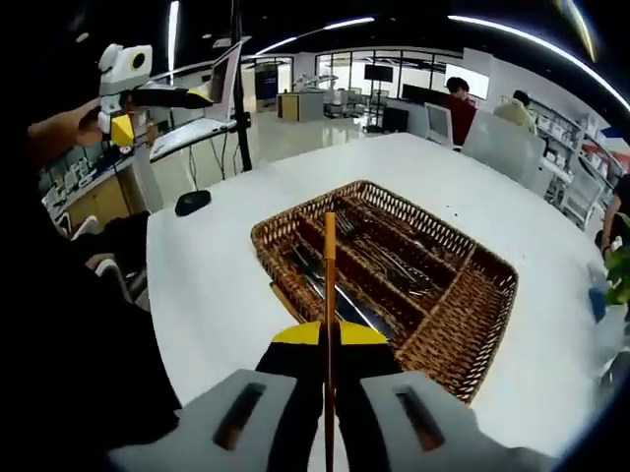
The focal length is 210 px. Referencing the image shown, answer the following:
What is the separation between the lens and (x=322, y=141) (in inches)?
135.58

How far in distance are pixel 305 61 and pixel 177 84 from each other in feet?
13.24

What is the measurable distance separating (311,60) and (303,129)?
3258 mm

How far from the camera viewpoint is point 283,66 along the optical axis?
15.733 ft

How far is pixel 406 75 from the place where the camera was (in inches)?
158.24

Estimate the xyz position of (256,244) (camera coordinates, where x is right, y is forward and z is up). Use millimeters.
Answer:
(-96, 275, -21)

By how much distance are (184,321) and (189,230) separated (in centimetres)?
21.5

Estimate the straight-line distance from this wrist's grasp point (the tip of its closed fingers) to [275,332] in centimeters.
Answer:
14.1

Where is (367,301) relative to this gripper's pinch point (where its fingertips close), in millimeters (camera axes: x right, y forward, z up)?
(43, 126, -38)

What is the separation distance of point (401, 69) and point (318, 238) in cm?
596.4

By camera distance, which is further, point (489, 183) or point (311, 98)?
point (311, 98)

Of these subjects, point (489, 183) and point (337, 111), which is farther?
point (337, 111)

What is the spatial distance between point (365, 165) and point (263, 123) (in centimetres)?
521.5

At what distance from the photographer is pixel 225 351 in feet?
0.65

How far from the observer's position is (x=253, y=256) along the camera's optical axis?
0.32 metres

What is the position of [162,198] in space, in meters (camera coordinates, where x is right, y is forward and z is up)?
(-2.082, 2.032, 0.395)

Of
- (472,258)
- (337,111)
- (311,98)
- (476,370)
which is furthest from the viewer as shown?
(337,111)

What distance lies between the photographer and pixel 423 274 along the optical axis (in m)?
0.28

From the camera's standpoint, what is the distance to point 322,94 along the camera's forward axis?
443.3cm

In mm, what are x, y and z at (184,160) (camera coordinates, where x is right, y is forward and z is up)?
(-2658, 3095, 1287)

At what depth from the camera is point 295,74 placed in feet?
16.88

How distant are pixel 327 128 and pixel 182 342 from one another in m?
4.64

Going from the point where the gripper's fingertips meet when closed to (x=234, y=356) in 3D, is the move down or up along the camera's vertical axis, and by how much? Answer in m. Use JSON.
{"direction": "down", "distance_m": 0.096}

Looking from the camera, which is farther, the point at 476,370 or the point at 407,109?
the point at 407,109

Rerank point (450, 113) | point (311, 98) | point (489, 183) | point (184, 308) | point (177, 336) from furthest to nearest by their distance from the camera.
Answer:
point (311, 98) → point (450, 113) → point (489, 183) → point (184, 308) → point (177, 336)

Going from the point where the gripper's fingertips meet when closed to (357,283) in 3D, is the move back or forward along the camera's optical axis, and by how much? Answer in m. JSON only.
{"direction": "forward", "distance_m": 0.145}

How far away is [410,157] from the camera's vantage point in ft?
2.19
